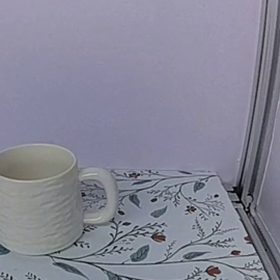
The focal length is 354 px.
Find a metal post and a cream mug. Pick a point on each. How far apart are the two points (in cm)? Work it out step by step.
Metal post: at (268, 59), depth ≈ 42.7 cm
Cream mug: at (36, 199), depth ≈ 31.6 cm
Difference across the image ≈ 32.7 cm
Depth difference = 42.7 − 31.6 = 11.1 cm
Straight-line distance = √(difference across the image² + depth difference²) = √(32.7² + 11.1²) = 34.5 cm
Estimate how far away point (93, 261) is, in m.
0.341
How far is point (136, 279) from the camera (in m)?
0.320
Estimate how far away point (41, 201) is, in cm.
31.8
